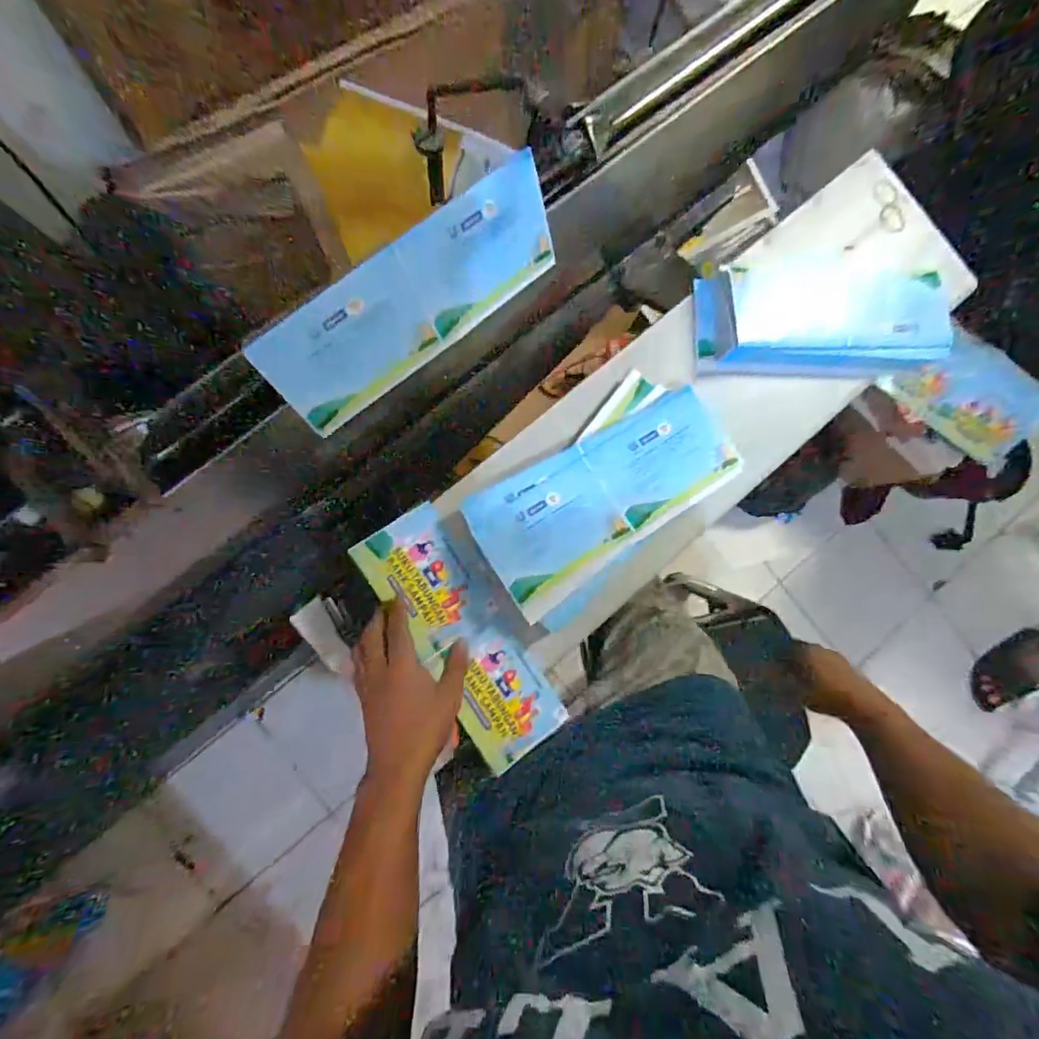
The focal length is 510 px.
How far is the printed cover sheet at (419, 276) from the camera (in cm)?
48.1
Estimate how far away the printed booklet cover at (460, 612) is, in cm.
58.7
